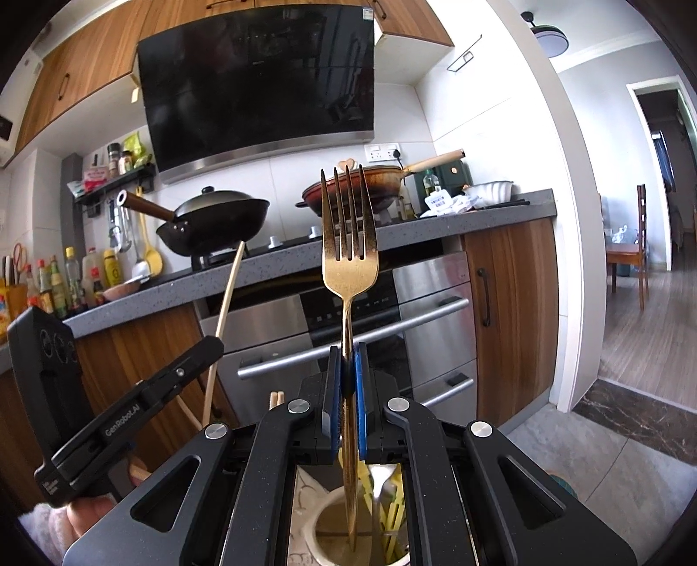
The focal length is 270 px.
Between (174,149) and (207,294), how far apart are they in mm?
757

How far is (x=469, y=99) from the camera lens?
0.821 metres

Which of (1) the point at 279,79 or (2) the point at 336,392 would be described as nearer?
(2) the point at 336,392

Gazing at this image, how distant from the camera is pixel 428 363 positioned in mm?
596

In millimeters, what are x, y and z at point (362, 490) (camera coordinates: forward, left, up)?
(146, -9, -139)

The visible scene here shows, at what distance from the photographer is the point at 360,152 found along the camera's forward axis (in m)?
1.073

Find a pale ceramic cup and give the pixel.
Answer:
(344, 536)

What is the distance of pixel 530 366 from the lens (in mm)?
732

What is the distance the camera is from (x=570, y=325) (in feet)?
2.283

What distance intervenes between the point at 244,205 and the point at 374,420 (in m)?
0.682

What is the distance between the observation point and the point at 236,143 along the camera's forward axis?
854mm

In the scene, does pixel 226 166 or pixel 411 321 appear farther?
pixel 226 166

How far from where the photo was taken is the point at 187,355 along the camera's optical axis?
0.488 feet

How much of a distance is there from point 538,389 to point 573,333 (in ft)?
0.832

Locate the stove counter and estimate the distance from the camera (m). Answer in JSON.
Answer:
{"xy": [305, 261], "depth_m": 0.462}

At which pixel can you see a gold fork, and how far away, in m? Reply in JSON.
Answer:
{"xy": [349, 257], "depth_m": 0.147}

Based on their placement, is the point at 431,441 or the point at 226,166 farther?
the point at 226,166

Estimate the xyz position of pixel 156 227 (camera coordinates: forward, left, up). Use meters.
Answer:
(0.858, 0.773, 0.243)

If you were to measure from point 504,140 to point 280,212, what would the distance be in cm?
91.8

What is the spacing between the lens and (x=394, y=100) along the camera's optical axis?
108.4 cm
